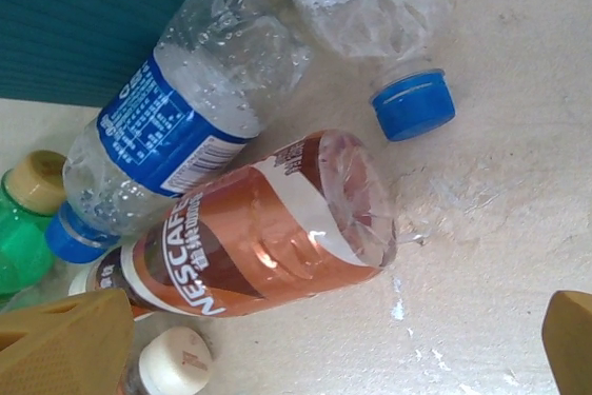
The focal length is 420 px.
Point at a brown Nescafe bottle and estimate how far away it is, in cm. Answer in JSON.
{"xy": [296, 225], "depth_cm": 13.2}
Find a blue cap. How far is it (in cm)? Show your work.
Position in the image: (413, 105)
Endpoints: (378, 120), (449, 91)
Size in the image = sqrt((449 - 378)^2 + (120 - 91)^2) = 77 px
Physical size ≈ 3.0 cm
Distance from the camera = focal length * physical size / size in the image = 420 * 3.0 / 77 = 16.4 cm
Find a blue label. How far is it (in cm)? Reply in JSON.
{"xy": [162, 142], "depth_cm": 16.3}
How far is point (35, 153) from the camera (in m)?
0.205
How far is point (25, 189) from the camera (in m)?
0.197
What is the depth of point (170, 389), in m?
0.185
